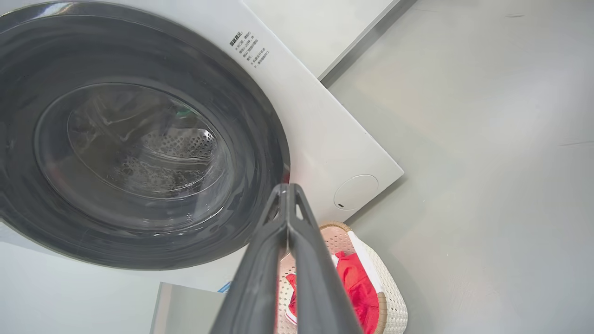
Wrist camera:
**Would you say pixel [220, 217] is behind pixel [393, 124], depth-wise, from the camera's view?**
No

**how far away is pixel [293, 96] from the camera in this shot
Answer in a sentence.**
Pixel [293, 96] sits about 36.9 cm away.

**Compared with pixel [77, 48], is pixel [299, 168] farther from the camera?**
Yes

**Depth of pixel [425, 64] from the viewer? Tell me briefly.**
About 71.7 cm.

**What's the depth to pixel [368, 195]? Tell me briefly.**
Close to 55.9 cm.

